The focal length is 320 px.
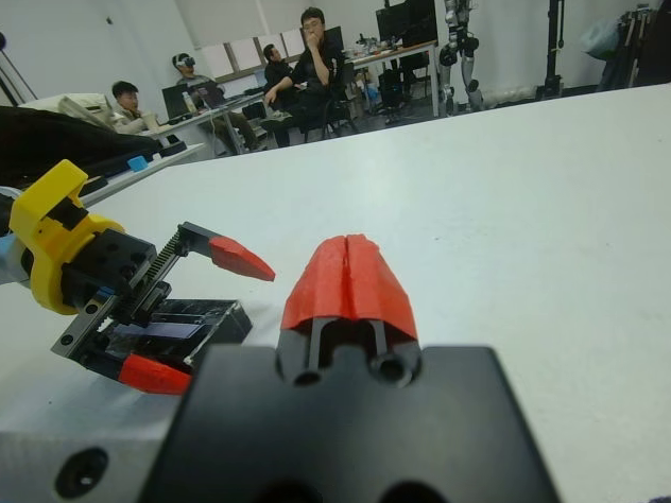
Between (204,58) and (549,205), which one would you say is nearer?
(549,205)

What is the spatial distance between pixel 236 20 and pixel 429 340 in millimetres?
4127

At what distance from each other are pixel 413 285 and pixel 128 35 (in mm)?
3654

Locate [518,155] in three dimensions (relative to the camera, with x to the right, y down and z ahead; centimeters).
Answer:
(16.1, -8.4, 27.9)

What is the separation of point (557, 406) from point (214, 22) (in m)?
4.184

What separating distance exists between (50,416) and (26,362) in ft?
0.303

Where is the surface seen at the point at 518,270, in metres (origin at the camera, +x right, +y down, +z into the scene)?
(0.101, 0.010, 0.171)

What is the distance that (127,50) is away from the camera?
9.127ft

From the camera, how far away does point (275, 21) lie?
343.3cm

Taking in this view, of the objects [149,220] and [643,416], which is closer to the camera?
[643,416]

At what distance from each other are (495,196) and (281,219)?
0.191 meters

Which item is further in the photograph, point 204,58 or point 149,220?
point 204,58

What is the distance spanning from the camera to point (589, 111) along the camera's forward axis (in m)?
0.311

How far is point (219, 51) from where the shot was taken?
11.163ft

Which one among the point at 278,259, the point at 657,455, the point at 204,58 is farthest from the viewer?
the point at 204,58

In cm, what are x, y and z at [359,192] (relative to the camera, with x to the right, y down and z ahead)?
(2.4, -5.7, 31.4)

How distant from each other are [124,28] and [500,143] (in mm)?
3578

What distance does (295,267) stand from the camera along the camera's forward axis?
0.240 meters

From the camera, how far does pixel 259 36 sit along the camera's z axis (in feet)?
11.418

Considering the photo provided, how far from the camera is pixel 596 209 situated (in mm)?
193

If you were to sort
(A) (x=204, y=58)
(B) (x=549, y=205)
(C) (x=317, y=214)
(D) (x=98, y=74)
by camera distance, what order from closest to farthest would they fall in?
(B) (x=549, y=205), (C) (x=317, y=214), (D) (x=98, y=74), (A) (x=204, y=58)

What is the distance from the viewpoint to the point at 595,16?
76.57 inches

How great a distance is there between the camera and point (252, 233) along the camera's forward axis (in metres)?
0.310
